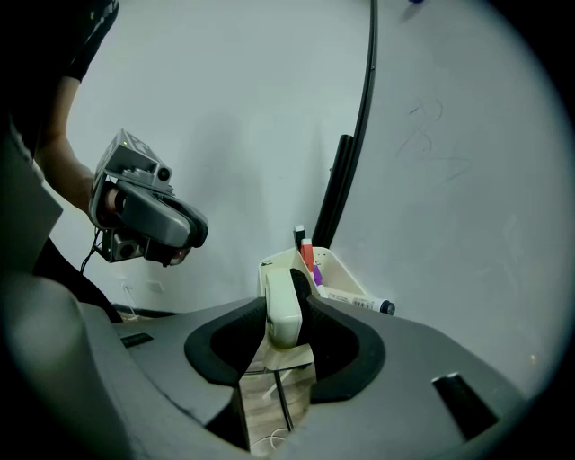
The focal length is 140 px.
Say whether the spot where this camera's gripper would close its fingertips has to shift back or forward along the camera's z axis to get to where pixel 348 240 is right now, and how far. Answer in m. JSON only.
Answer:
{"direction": "forward", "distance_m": 0.054}

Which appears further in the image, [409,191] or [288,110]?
[288,110]

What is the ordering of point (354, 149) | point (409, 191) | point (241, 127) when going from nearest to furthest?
point (409, 191)
point (354, 149)
point (241, 127)

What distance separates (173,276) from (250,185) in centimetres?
68.2

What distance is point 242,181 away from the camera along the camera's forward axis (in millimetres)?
552

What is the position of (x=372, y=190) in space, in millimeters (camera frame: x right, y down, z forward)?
(91, -41, 129)

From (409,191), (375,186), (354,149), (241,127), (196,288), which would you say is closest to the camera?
(409,191)

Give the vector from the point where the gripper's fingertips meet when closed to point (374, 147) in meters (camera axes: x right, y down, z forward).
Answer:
(0.105, -0.145, 0.019)

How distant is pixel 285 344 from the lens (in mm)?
89

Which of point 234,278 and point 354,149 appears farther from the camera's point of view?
point 234,278

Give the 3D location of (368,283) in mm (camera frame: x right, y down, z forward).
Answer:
(83, 56, 121)

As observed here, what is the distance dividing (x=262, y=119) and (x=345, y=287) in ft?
2.08

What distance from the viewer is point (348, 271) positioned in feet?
0.50

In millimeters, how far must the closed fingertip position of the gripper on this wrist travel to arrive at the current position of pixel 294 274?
21

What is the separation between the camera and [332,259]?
0.18 metres

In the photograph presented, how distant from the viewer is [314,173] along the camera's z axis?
632 mm

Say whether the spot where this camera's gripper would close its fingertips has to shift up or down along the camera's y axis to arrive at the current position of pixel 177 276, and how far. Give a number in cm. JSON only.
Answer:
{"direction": "down", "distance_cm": 22.2}

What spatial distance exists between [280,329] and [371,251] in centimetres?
11.1

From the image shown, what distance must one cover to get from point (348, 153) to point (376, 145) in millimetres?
43

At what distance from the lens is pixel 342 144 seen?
16.4cm

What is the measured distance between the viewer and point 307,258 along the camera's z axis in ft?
0.54

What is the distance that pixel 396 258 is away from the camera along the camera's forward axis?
0.318 feet

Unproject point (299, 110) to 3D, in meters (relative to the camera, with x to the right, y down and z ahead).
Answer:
(0.052, -0.519, 0.487)

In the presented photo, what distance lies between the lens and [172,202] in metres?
0.14

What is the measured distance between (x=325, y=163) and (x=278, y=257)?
0.61 metres

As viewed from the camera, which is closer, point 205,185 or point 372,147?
point 372,147

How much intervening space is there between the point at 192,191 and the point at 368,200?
2.062 feet
